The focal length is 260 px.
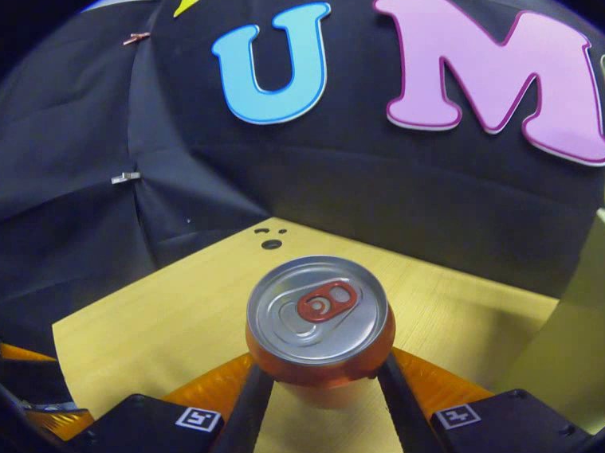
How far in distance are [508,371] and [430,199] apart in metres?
0.387

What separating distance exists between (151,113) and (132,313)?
25.38 inches

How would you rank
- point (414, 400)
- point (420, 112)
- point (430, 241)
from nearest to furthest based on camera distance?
point (414, 400) → point (420, 112) → point (430, 241)

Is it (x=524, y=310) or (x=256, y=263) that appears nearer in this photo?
(x=524, y=310)

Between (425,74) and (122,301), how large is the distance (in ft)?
2.861

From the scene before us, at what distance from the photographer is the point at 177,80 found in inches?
22.74

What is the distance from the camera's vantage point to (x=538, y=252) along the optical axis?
12.57 inches

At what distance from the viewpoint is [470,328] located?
352 millimetres

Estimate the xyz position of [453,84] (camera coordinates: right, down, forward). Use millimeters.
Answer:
(219, -251, 282)

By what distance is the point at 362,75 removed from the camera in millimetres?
369

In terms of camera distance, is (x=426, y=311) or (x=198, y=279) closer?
(x=426, y=311)

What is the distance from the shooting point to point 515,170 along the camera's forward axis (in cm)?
28.8

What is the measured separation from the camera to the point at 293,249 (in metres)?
0.671

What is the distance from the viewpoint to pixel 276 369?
0.089 m

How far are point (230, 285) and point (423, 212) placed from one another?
458 mm

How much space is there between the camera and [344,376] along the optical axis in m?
0.085

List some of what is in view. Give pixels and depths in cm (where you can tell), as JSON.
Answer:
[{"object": "garbage bin", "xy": [598, 331]}, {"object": "pop can", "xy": [319, 319], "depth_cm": 9.1}, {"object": "desktop", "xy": [155, 323], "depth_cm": 46.9}]

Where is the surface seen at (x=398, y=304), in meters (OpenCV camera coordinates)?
(0.183, 0.168, 0.443)
